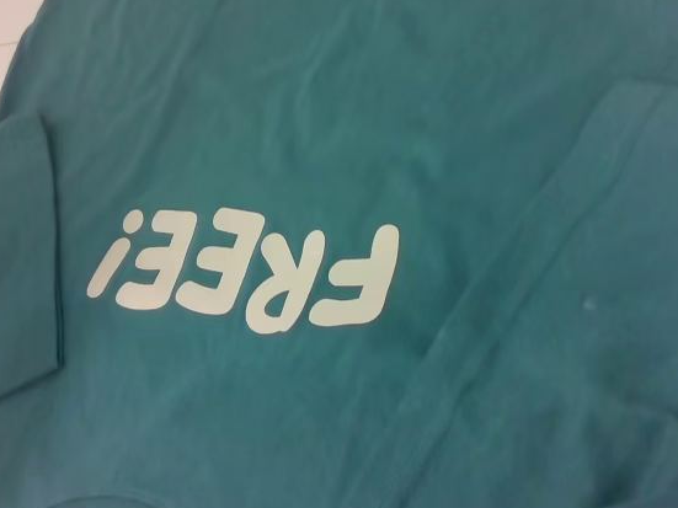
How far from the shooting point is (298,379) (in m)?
0.287

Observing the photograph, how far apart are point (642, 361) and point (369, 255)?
0.356 feet

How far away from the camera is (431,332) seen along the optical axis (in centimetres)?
26.8

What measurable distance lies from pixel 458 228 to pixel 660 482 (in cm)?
11.0

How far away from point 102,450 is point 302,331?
10.3 cm

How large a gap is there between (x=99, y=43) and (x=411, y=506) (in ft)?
1.124

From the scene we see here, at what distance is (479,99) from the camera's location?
0.302 meters

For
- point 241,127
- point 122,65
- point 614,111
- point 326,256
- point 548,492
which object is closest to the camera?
point 548,492

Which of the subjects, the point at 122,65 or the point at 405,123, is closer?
the point at 405,123

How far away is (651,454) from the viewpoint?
0.713 ft

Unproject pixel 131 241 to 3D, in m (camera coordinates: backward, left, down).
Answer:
(-0.367, 0.102, -0.006)

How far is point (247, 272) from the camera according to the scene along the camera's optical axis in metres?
0.323

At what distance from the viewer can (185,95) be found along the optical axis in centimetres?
39.6

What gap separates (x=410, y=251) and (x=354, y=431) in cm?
7.1

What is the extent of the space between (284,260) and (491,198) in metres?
0.091

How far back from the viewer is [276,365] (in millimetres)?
294

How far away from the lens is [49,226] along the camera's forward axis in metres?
0.399

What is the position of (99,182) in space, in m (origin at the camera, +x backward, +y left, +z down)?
(-0.399, 0.128, -0.038)

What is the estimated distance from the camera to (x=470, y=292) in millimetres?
267

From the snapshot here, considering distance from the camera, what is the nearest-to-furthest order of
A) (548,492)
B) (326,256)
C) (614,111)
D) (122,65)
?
(548,492) < (614,111) < (326,256) < (122,65)

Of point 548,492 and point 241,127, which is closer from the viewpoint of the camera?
point 548,492

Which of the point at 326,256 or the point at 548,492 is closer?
the point at 548,492

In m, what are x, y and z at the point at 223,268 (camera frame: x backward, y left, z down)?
(-0.331, 0.051, 0.007)
